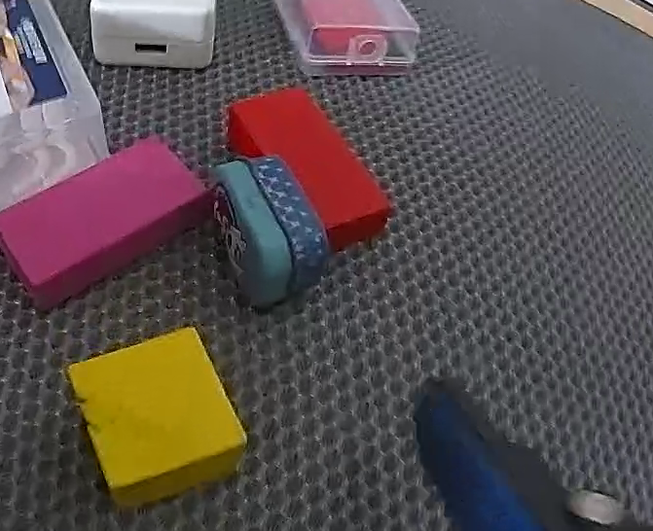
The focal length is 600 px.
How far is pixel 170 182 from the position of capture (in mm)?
187

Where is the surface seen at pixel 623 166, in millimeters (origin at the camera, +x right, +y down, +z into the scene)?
(166, -49, 298)

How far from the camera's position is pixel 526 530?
0.256 feet

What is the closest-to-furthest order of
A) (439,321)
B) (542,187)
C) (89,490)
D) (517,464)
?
(517,464), (89,490), (439,321), (542,187)

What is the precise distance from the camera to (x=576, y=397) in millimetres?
211

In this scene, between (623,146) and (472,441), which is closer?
(472,441)

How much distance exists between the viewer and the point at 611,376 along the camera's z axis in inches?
8.70

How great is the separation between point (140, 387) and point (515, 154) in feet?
0.698

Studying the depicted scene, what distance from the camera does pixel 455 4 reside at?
0.344 metres

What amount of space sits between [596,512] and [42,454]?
0.141 m

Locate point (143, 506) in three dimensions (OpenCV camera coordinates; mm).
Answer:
(-47, 67, 150)

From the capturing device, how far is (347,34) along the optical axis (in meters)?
0.257

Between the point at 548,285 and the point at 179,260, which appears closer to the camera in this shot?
the point at 179,260

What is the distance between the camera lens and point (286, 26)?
27.2 cm

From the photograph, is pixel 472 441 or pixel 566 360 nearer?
pixel 472 441

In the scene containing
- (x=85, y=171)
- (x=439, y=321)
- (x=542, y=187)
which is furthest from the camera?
(x=542, y=187)

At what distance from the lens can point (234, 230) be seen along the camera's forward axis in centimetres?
18.0

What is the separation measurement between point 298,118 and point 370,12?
0.084 meters

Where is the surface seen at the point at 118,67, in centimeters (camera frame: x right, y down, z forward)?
(-8.9, -8.8, 24.2)

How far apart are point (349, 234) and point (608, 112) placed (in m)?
0.219

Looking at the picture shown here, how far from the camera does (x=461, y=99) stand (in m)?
0.288

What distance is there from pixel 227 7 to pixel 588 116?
0.689 feet

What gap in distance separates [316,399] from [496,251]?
10.1 cm
